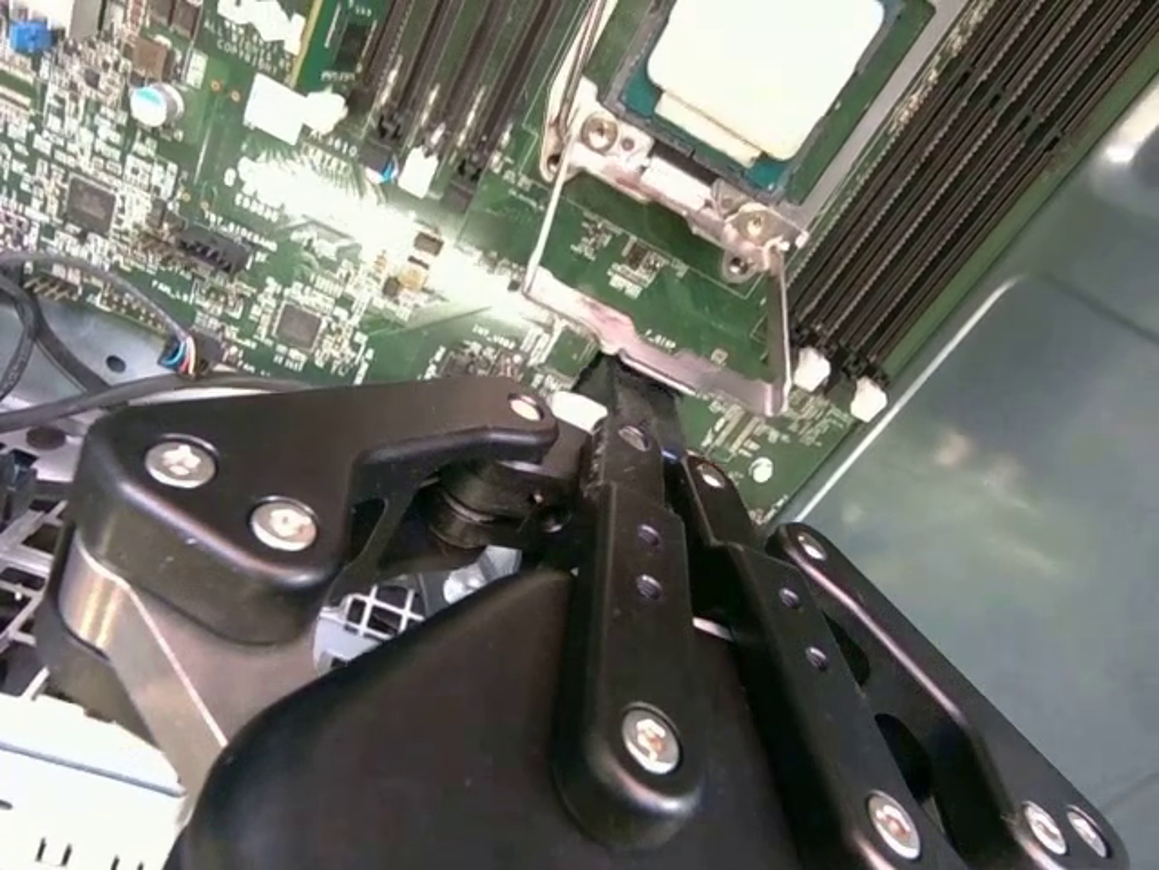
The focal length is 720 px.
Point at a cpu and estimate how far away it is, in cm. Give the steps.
Location: (770, 62)
Endpoints: (652, 82), (846, 82)
Size in the image = 846 - 652 = 194 px
Physical size: about 4.5 cm
Distance from the camera = focal length * physical size / size in the image = 720 * 4.5 / 194 = 16.7 cm
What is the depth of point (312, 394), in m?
0.09
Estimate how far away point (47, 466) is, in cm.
22.6
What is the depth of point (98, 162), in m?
0.18
